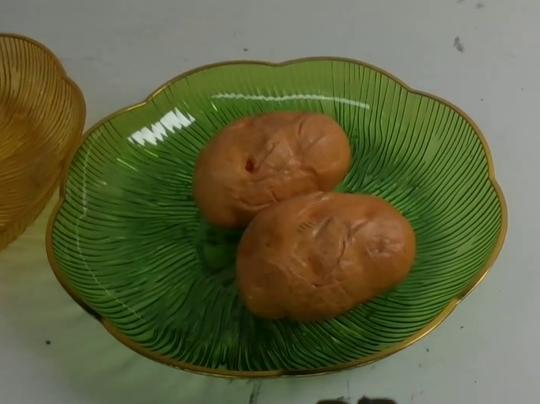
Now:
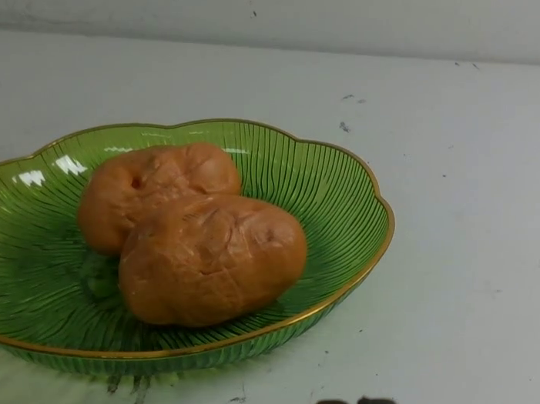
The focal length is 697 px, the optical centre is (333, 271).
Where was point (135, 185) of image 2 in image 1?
[248, 168]
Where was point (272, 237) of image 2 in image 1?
[382, 247]
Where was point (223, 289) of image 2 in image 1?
[334, 298]
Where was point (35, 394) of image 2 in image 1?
[162, 376]
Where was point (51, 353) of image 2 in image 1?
[180, 367]
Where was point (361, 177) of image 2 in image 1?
[475, 146]
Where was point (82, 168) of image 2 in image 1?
[192, 116]
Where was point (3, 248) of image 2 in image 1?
[123, 209]
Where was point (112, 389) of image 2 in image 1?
[229, 377]
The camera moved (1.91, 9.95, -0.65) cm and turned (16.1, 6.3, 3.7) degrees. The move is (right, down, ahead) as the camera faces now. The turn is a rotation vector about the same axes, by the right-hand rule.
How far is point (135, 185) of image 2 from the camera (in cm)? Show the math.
In image 1: (248, 168)
Lens distortion: small
Without the rotation = (248, 168) rotated by (-16.1, -6.3, -3.7) degrees = (168, 374)
Disparity in y = 374 - 185 = 189 px
Pixels from centre = 374 - 271 = 103 px
Depth = (focal length * move down - pixels from centre * move ahead) / disparity = (697 * 9.95 - 103 * (-0.65)) / 189 = (6935.15 - (-66.95)) / 189 = 7002.1 / 189 = 37.0 cm
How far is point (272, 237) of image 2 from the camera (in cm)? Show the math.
In image 1: (382, 247)
Lens distortion: small
Without the rotation = (382, 247) rotated by (-16.1, -6.3, -3.7) degrees = (310, 446)
Disparity in y = 446 - 237 = 209 px
Pixels from centre = 446 - 271 = 175 px
Depth = (focal length * move down - pixels from centre * move ahead) / disparity = (697 * 9.95 - 175 * (-0.65)) / 209 = (6935.15 - (-113.75)) / 209 = 7048.9 / 209 = 33.7 cm
